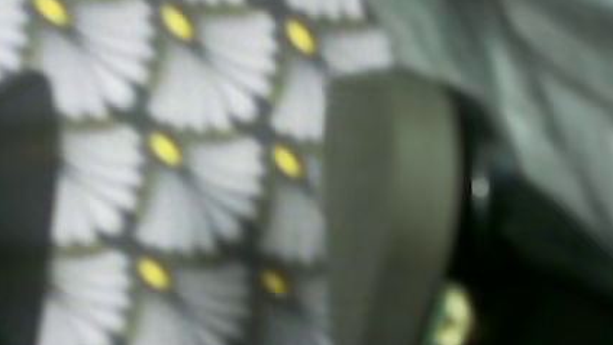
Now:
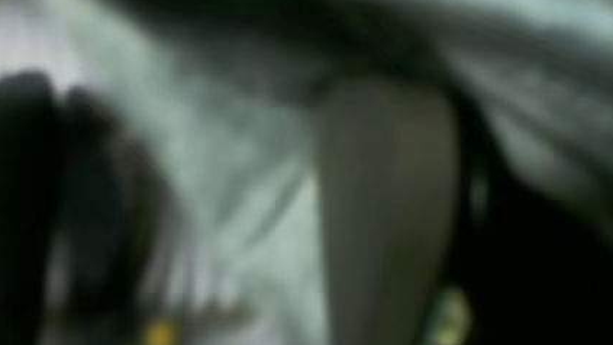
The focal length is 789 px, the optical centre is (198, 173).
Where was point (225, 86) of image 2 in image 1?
out of view
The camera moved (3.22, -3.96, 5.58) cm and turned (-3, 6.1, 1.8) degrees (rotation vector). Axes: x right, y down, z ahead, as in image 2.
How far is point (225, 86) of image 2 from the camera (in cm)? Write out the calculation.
Same point in image 1: out of view, so can't triangulate
Estimated depth: about 10.9 cm
